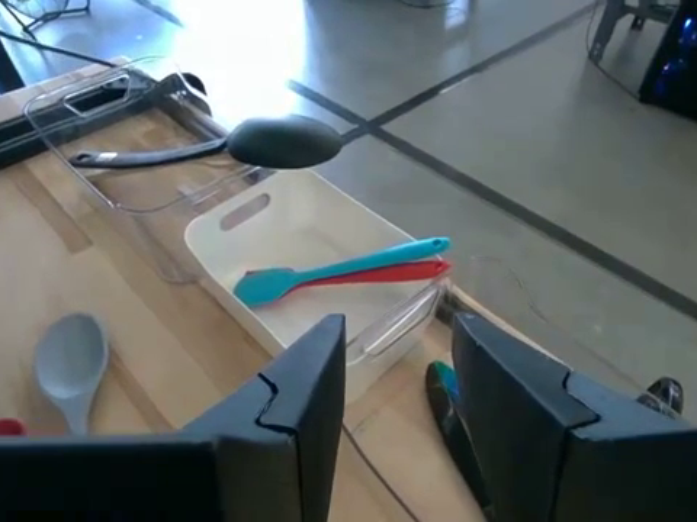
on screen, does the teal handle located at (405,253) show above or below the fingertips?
Above.
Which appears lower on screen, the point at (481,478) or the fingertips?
The point at (481,478).
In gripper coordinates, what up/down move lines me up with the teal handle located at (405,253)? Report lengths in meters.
0.075 down
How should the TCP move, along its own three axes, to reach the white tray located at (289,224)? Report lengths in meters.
0.086 left; 0.083 down; 0.369 forward
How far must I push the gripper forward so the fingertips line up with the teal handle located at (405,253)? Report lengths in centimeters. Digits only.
26.2
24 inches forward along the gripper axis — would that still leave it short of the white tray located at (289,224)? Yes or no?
No.
